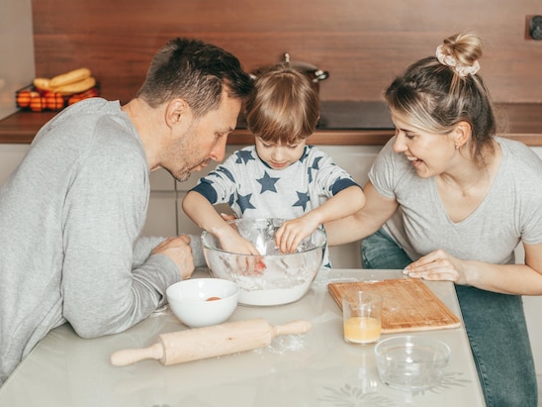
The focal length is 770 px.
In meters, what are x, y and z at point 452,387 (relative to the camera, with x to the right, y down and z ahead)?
(0.27, 0.28, 1.15)

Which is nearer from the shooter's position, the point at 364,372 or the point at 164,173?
the point at 364,372

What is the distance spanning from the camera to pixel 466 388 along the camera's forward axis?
3.77 ft

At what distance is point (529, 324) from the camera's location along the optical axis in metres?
2.64

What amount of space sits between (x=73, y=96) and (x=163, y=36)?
442mm

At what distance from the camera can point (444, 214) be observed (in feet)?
6.73

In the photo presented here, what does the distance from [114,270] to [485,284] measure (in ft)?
3.25

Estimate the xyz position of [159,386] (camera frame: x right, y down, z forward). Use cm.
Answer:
(-17, 28, 116)

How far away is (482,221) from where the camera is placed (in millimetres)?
2012

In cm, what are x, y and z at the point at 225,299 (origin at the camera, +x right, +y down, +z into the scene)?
(-8, 17, 134)

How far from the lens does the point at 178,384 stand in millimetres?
1164

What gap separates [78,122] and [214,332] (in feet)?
1.49

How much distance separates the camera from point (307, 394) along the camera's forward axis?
1133 millimetres

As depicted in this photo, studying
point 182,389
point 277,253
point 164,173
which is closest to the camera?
point 182,389

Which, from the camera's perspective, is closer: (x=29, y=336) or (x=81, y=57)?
(x=29, y=336)

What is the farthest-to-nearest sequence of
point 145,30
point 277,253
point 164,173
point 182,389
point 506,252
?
point 145,30 > point 164,173 > point 506,252 > point 277,253 > point 182,389

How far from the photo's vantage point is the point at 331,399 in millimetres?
1116

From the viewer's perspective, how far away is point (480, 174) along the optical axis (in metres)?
1.99

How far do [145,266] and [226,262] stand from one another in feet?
0.53

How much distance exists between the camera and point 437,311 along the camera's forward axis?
1428mm

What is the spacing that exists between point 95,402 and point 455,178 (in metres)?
1.22

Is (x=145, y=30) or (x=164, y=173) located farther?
(x=145, y=30)

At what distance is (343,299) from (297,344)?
12cm
